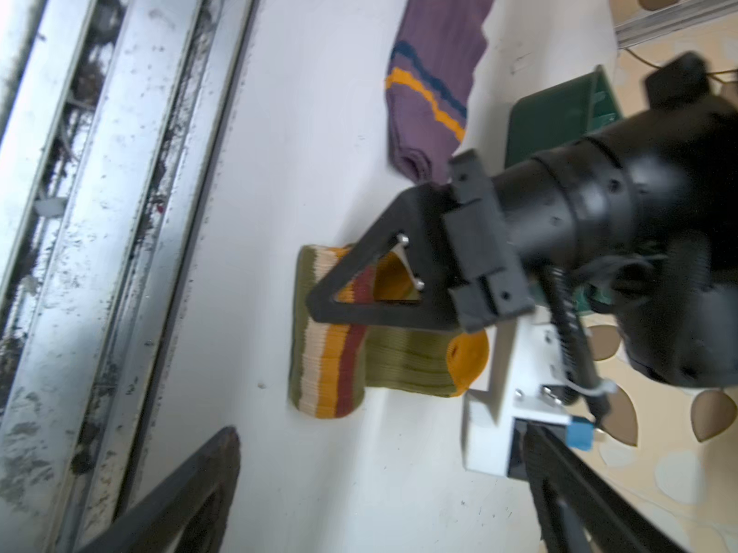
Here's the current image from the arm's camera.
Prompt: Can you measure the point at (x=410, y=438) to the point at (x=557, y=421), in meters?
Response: About 0.167 m.

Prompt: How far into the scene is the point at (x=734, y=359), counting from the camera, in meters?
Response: About 0.130 m.

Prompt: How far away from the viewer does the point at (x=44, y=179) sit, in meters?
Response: About 0.118 m.

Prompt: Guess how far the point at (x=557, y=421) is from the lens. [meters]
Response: About 0.141 m.

